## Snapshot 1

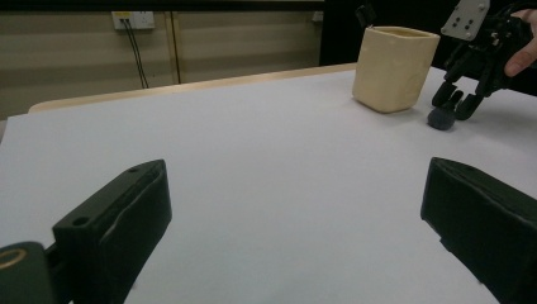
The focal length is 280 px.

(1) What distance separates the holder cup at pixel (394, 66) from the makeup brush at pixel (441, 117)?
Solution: about 3.7 inches
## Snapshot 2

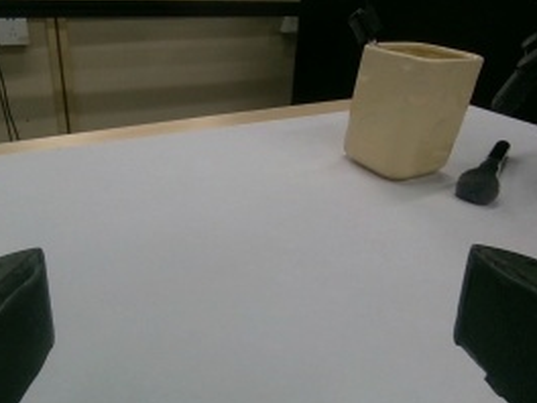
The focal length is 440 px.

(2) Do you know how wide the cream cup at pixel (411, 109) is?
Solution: about 3.9 inches
